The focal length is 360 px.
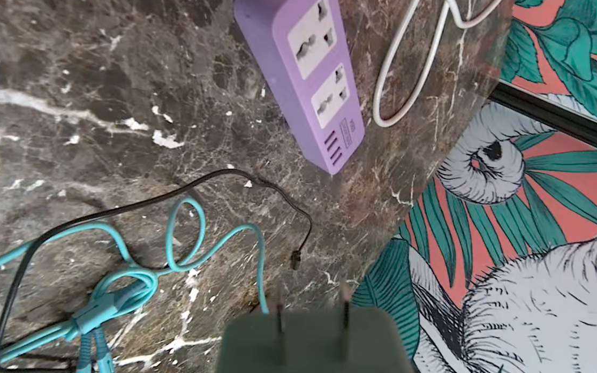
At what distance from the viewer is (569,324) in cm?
60.9

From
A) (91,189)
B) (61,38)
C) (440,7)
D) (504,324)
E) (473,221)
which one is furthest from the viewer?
(473,221)

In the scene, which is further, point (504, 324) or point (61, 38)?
point (504, 324)

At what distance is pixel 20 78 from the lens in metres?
0.15

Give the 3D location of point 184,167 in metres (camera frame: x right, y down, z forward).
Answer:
(-0.070, -0.011, 0.230)

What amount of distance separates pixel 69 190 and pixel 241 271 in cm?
18.3

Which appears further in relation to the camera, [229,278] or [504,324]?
[504,324]

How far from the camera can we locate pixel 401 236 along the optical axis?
0.77 metres

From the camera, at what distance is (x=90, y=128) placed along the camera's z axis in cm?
17.6

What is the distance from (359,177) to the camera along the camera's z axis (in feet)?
1.44

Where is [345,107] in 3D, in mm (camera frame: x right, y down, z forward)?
(37, -56, 274)

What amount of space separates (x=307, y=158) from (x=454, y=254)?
52.8 centimetres

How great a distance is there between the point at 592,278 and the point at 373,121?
1.799ft

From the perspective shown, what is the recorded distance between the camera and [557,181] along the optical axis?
0.69 m

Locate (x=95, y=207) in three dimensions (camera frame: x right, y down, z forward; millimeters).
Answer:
(-108, 11, 198)

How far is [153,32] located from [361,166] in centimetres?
29.2

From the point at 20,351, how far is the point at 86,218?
8.7 cm

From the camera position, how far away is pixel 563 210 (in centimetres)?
67.4

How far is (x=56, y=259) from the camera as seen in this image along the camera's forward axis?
19.6 cm

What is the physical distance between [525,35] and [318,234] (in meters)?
0.53

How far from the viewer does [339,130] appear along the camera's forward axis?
11.19 inches

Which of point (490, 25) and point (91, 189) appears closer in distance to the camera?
point (91, 189)

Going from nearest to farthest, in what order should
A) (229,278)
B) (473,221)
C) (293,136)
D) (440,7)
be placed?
(293,136), (229,278), (440,7), (473,221)
